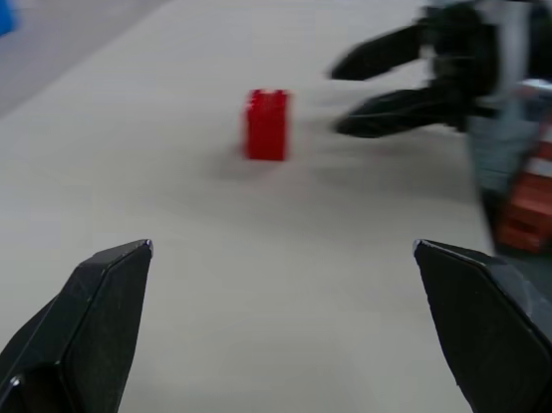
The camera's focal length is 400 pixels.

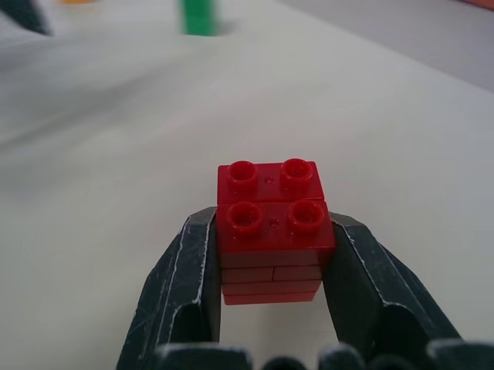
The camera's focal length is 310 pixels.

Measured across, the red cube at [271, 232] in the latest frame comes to 2.9 cm.
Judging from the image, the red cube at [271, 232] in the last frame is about 4.4 cm long.
